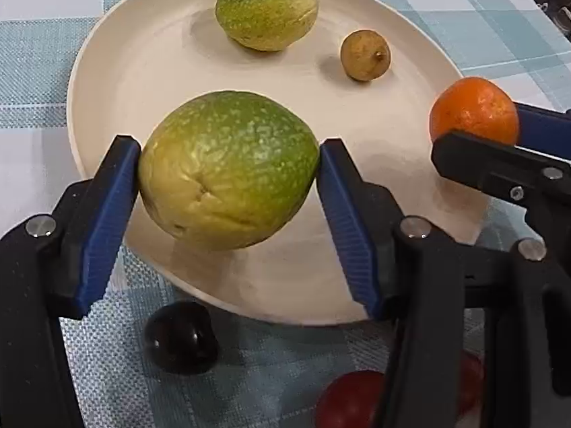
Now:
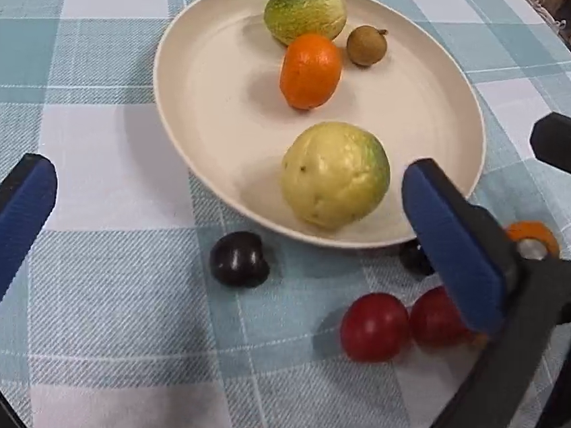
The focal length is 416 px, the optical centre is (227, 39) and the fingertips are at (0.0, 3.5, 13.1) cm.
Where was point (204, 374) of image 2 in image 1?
out of view
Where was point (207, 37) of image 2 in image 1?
[146, 38]
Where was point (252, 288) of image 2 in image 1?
[201, 372]
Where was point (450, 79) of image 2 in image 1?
[448, 83]
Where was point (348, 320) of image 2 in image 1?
[325, 404]
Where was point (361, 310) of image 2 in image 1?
[341, 391]
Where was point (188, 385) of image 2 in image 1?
out of view
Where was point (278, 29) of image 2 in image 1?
[232, 27]
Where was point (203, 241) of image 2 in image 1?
[137, 308]
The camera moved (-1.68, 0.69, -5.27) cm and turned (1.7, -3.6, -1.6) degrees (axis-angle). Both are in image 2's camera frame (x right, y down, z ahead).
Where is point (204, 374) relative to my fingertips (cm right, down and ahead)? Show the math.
Same point in image 1: out of view, so can't triangulate
Depth ≈ 13.1 cm
Right of the camera ≈ -1.0 cm
Down from the camera ≈ 14.0 cm
Offset = (right, down, depth) - fingertips = (-1.0, 14.0, 13.1) - (0.0, 3.5, 13.1) = (-1.0, 10.5, 0.0) cm
Would closing now pinch that exact spot? no
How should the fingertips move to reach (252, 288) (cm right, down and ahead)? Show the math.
Same point in image 1: (201, 372)
Lens distortion: too large to triangulate
Depth ≈ 16.6 cm
Right of the camera ≈ 1.1 cm
Down from the camera ≈ 11.5 cm
Offset = (right, down, depth) - fingertips = (1.1, 11.5, 16.6) - (0.0, 3.5, 13.1) = (1.1, 8.0, 3.5) cm
Would closing now pinch that exact spot? no
